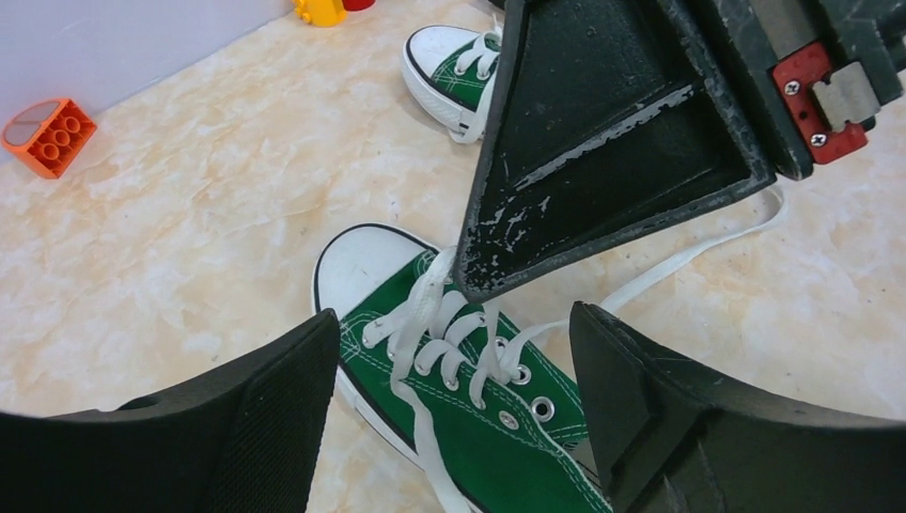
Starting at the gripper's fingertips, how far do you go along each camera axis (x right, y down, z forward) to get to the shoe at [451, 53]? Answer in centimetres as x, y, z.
-0.7, -17.6, 20.8
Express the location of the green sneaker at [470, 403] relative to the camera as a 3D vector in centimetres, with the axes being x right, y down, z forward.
0.4, 6.4, 20.1
